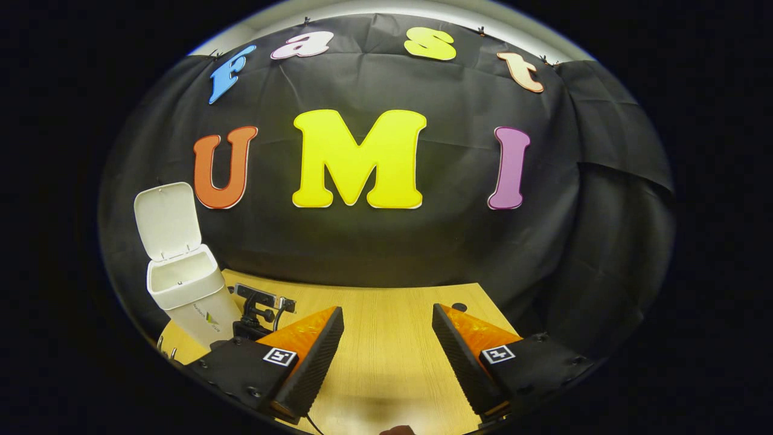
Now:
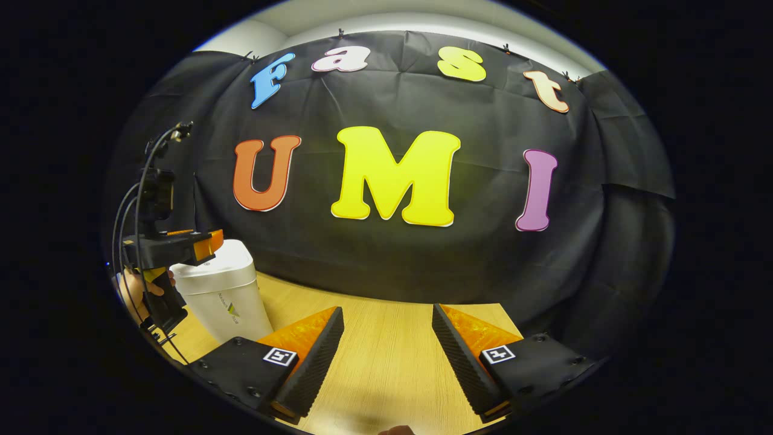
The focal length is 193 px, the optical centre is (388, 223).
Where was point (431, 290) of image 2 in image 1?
[405, 274]
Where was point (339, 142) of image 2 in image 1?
[296, 128]
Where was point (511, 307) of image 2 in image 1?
[490, 287]
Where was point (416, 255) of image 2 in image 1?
[386, 240]
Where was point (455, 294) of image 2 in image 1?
[429, 277]
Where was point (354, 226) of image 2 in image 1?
[318, 215]
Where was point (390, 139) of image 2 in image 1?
[351, 121]
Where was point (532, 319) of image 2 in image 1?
[514, 299]
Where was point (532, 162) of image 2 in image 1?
[504, 140]
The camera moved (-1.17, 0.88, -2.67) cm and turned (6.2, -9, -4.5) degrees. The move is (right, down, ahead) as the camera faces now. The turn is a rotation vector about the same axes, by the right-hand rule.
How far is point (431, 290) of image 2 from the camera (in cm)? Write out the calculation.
In image 1: (405, 274)
Lens distortion: too large to triangulate
Estimated depth ≈ 62.8 cm
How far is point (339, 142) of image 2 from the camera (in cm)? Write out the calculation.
In image 1: (296, 128)
Lens distortion: too large to triangulate
Estimated depth ≈ 51.3 cm
